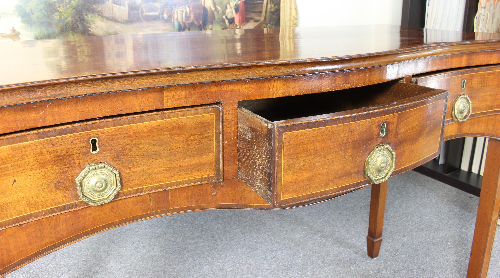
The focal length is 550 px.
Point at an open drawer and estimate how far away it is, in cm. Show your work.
Pixel: (337, 139)
Edge pixels: (238, 158), (443, 118)
Size in the image = sqrt((443 - 238)^2 + (158 - 118)^2) = 209 px
Real size: about 45.0 cm
Depth = focal length * real size / size in the image = 550 * 45.0 / 209 = 118.4 cm
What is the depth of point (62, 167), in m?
1.061
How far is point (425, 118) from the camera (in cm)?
125.4
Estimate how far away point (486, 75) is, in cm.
155.0
